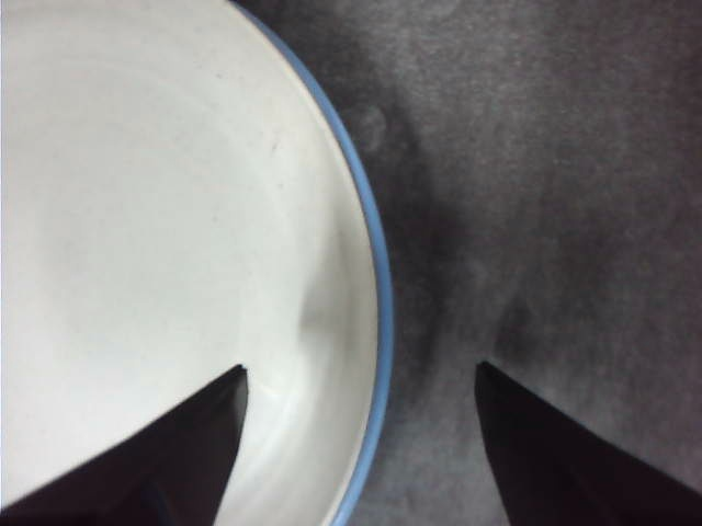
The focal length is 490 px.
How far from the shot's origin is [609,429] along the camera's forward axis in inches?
5.06

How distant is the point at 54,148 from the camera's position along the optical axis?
163mm

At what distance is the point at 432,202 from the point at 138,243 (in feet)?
0.30

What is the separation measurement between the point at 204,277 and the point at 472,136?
0.09m

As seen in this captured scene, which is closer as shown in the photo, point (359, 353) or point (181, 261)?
point (359, 353)

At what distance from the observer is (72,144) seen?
0.16 m

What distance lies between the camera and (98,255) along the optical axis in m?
0.16

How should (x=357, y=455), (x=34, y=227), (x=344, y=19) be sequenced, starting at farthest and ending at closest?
(x=34, y=227), (x=344, y=19), (x=357, y=455)

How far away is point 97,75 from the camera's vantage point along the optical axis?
157 millimetres

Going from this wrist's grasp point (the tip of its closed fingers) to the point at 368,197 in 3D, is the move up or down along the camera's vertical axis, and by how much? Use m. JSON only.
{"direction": "up", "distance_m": 0.045}

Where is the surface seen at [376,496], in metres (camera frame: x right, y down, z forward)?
(0.005, 0.068, 0.143)

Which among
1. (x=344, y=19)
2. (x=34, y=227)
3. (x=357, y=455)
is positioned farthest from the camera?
(x=34, y=227)

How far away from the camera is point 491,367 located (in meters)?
0.12

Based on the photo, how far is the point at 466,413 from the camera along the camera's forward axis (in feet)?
0.45

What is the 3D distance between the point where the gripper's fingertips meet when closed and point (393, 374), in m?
0.02

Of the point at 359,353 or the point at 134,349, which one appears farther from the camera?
the point at 134,349

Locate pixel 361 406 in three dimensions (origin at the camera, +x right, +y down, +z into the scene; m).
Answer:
(0.000, 0.037, 0.125)

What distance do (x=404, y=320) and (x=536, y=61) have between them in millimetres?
79

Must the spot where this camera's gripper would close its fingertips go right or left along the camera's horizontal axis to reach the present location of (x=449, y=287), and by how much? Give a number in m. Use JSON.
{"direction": "right", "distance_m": 0.024}

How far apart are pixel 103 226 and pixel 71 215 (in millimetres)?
13

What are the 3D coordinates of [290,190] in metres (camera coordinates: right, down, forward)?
(-0.019, -0.020, 0.138)

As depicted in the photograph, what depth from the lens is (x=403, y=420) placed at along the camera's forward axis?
141mm

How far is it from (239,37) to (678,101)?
11.2cm

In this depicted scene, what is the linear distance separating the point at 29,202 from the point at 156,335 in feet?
0.21

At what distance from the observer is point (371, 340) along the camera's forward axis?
0.12 metres

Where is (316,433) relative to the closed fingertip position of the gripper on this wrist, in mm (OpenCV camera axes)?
(-13, 18, 13)
